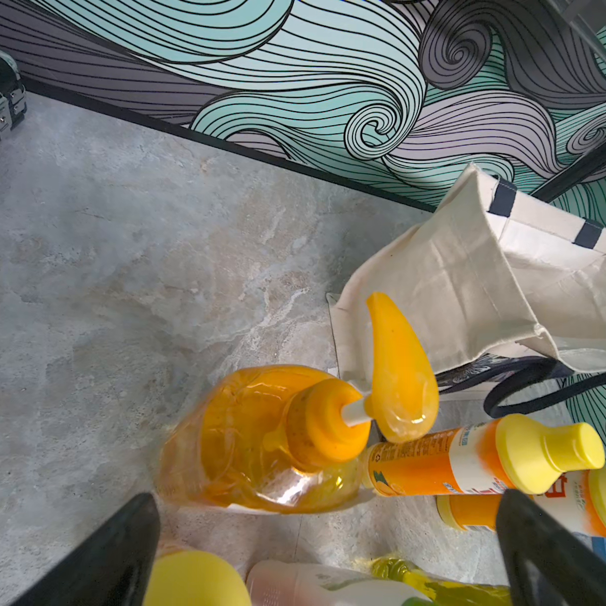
In the pointing direction, the distance still to close between the jaws and the yellow-capped bottle @ 500,455 is 0.121 m.
The left/right gap between the gripper fingers and the yellow-capped bottle @ 500,455 measures 0.132 m to the right.
